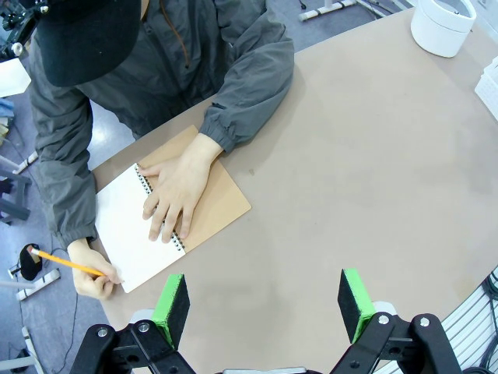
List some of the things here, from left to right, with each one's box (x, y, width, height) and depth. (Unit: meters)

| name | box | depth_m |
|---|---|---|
| spiral notebook | [96, 126, 155, 167] | 0.493 |
| white cylindrical container | [411, 0, 65, 58] | 0.429 |

